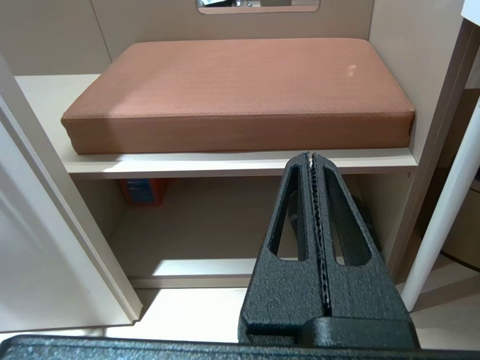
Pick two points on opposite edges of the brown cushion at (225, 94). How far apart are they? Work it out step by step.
Actual size ≈ 67.4 cm
Endpoints: (77, 98), (402, 91)
Size in the image = √((402 − 77)² + (98 − 91)²) = 325 px
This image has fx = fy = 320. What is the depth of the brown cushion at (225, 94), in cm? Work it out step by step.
Depth = focal length × actual size / size in the image = 320 × 67.4 / 325 = 66.4 cm
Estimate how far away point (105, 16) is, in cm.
89.7
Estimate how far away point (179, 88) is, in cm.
67.9
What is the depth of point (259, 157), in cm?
63.8
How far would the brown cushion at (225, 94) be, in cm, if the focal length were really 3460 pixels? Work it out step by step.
Depth = focal length × actual size / size in the image = 3460 × 67.4 / 325 = 717.6 cm
